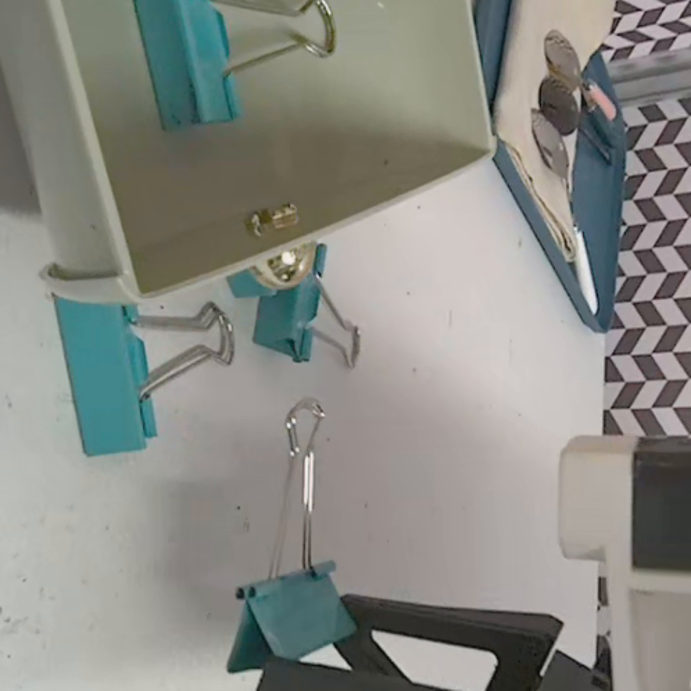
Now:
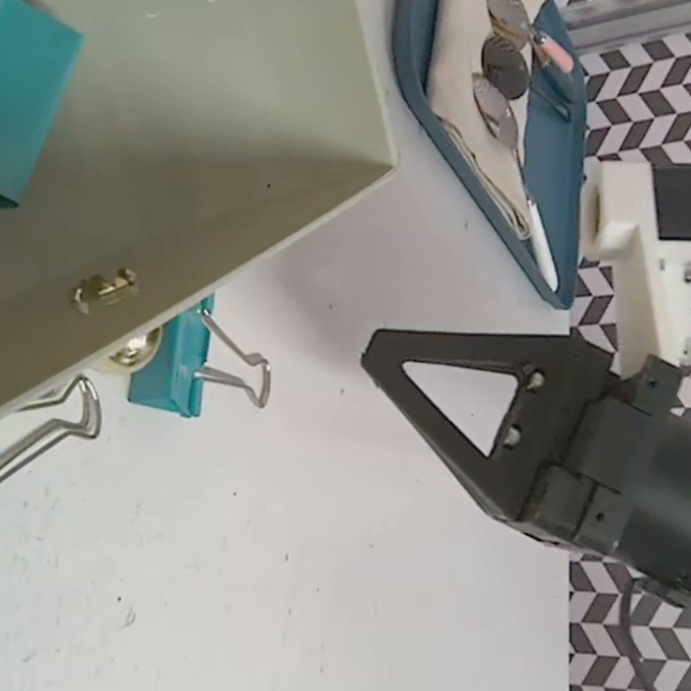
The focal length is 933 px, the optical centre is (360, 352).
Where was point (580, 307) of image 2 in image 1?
[614, 337]
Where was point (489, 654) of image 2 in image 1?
hidden
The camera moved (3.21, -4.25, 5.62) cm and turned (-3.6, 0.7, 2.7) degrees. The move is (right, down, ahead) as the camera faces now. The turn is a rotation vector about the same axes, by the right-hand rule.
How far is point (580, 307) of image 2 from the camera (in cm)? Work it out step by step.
Same point in image 1: (614, 337)
Lens distortion: small
With the camera's turn undone = (614, 337) rotated by (3.6, -0.7, -2.7) degrees = (600, 267)
Shift in y = 267 - 307 = -40 px
Pixels from centre = 267 - 352 = -85 px
Depth = (focal length * move down - pixels from centre * move ahead) / shift = (933 * (-4.25) - (-85) * 5.62) / (-40) = (-3965.25 - (-477.7)) / (-40) = -3487.55 / (-40) = 87.2 cm
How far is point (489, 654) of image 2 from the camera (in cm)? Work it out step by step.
Same point in image 1: hidden, so can't triangulate
Estimated depth ~ 62.4 cm
